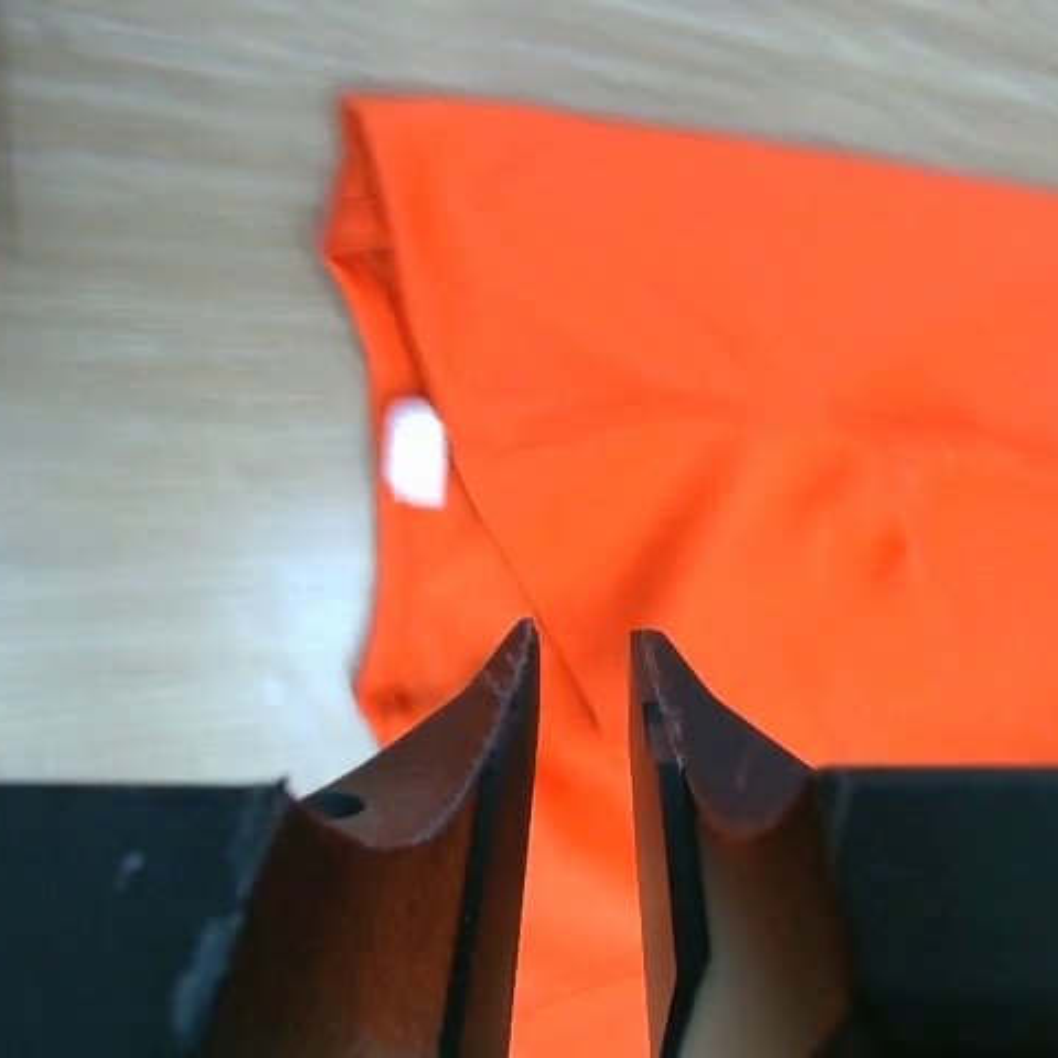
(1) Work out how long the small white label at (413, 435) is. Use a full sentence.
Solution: At full length, the small white label at (413, 435) measures close to 3.2 cm.
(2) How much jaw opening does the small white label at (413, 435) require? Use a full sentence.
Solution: The real width of the small white label at (413, 435) is roughly 1.9 cm.
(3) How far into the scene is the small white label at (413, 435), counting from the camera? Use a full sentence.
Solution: Seen from the camera, the small white label at (413, 435) lies at a depth of 25.2 cm.
